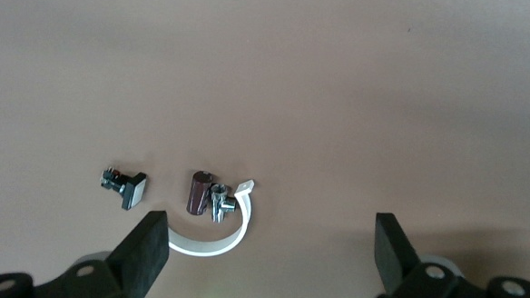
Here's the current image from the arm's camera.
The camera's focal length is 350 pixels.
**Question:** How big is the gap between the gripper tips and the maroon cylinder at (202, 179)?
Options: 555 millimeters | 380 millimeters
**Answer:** 380 millimeters

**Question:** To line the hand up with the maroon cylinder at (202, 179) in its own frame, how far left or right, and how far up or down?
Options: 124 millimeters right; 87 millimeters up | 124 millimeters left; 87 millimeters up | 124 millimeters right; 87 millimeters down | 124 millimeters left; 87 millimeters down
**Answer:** 124 millimeters left; 87 millimeters down

